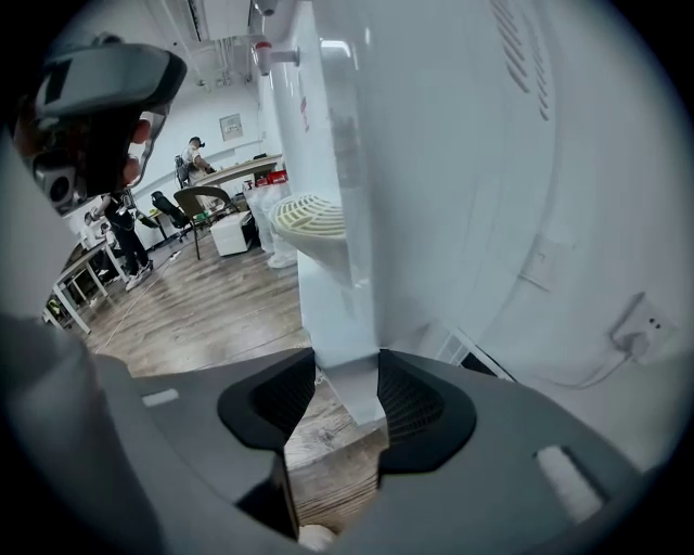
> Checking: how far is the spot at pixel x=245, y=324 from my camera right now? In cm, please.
58.5 centimetres
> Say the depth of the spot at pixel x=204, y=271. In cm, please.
103.2 centimetres
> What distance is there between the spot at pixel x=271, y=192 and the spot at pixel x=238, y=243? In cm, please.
60.3 centimetres
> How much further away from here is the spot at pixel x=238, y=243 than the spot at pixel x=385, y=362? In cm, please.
104.3 centimetres
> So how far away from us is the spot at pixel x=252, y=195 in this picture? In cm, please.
94.8 centimetres
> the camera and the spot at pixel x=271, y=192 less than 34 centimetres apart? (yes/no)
no
